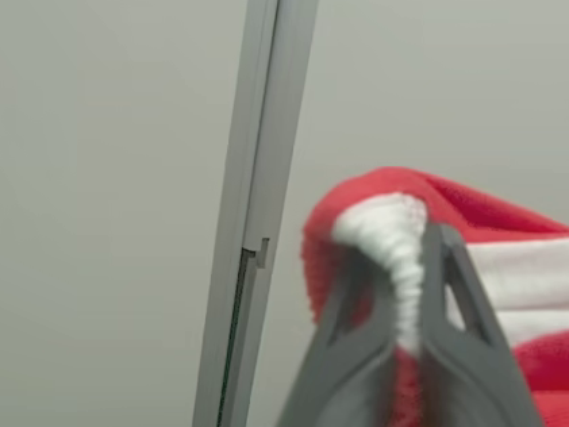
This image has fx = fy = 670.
Operator: Which is closer to where the photo was taken from, the spot at (165, 20) or the spot at (473, 16)? Format: JSON
Robot: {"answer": "spot at (165, 20)"}
Operator: Length of the straight line joining the spot at (473, 16) and the spot at (165, 20)? In inches, please. Roughly is fine. Format: JSON
Robot: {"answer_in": 10}
Operator: How far off is the spot at (52, 296) from the spot at (264, 200)? In inches, please. Roughly is fine. Format: JSON
Robot: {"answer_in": 7}
Operator: Can you tell how far the spot at (7, 368) is from the camera? In inches, please. Roughly is fine. Format: JSON
Robot: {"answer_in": 21}
Operator: How far from the spot at (160, 233) is the spot at (7, 368)? In inches, please. Roughly is fine. Format: JSON
Robot: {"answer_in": 6}
Operator: i need the depth for the spot at (264, 200)
In inches, please. Roughly is fine. Format: JSON
Robot: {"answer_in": 22}
